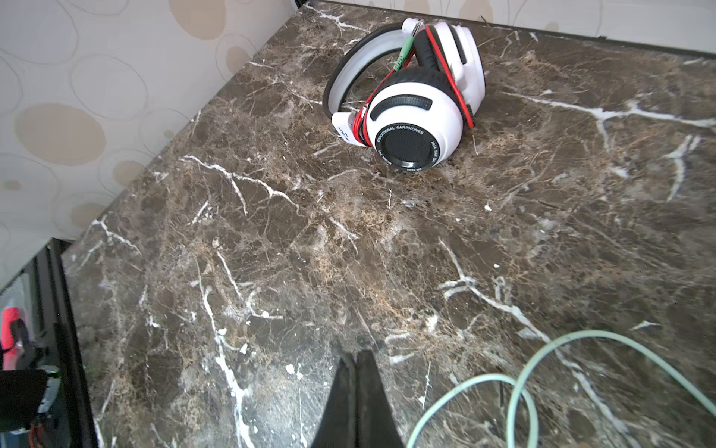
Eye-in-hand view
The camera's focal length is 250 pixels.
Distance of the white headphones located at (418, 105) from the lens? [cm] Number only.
22.1
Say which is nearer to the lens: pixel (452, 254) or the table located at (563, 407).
table located at (563, 407)
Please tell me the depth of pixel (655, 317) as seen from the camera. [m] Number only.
0.186
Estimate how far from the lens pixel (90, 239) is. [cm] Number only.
46.2
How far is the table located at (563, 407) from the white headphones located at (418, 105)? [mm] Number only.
244
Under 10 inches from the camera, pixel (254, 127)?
No
